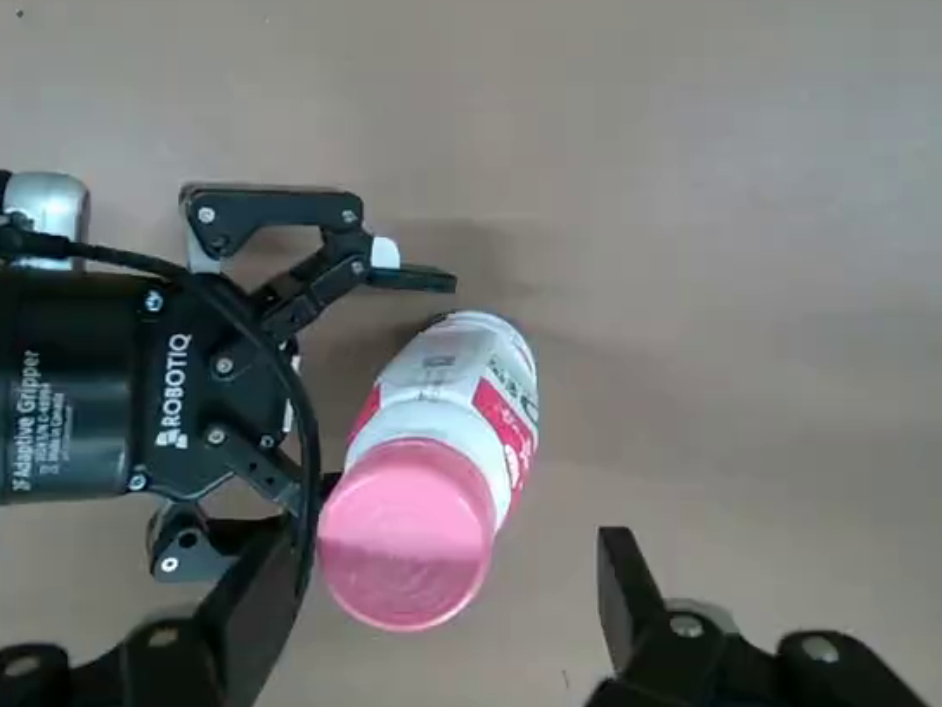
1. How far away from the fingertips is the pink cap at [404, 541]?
I'd put it at 14 millimetres.
